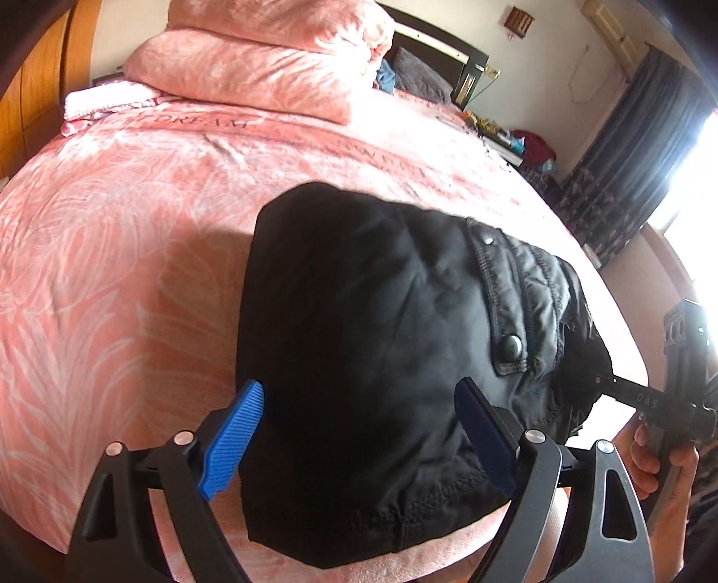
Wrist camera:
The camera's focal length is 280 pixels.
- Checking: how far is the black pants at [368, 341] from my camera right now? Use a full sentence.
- Measured from the camera, the black pants at [368, 341] is 13.3 centimeters away.
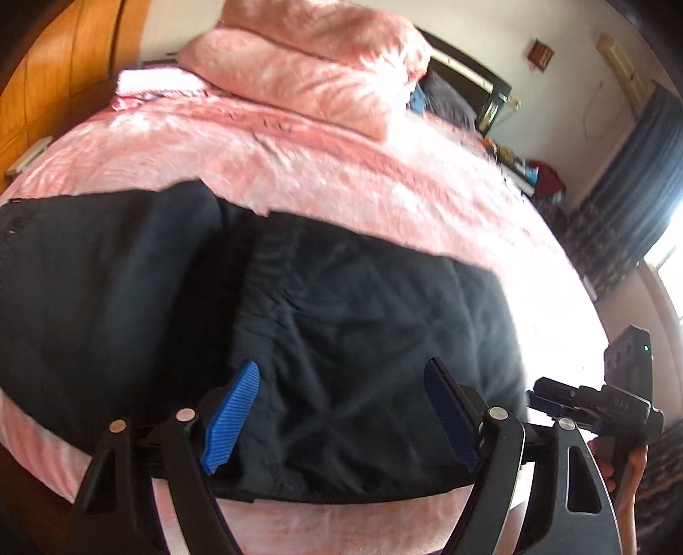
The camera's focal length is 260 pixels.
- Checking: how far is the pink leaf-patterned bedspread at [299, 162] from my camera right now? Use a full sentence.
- Measured from the camera, the pink leaf-patterned bedspread at [299, 162] is 37.8 centimeters away.
